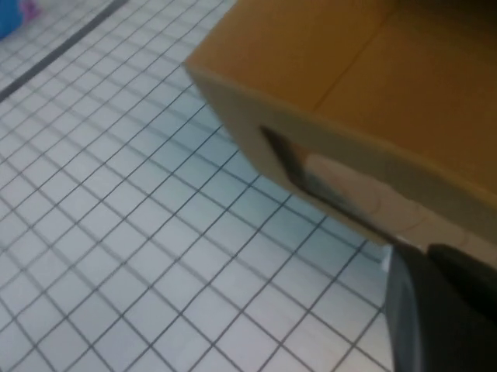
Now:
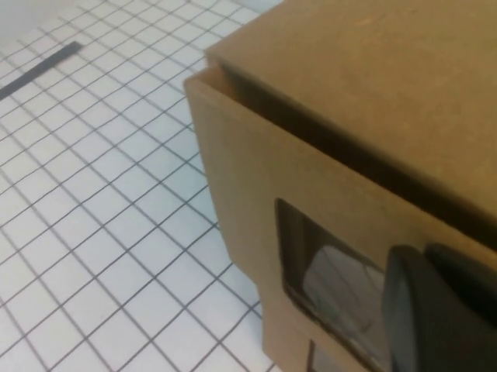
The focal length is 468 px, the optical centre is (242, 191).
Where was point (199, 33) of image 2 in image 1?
out of view
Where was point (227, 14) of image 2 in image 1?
out of view
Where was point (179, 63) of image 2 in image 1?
out of view
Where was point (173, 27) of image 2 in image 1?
out of view
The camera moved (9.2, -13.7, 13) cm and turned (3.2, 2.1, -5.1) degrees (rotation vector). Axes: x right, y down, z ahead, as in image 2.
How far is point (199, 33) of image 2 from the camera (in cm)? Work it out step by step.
In image 1: out of view, so can't triangulate
Depth ≈ 74.0 cm
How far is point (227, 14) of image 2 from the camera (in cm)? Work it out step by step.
In image 1: out of view, so can't triangulate
Depth ≈ 76.4 cm
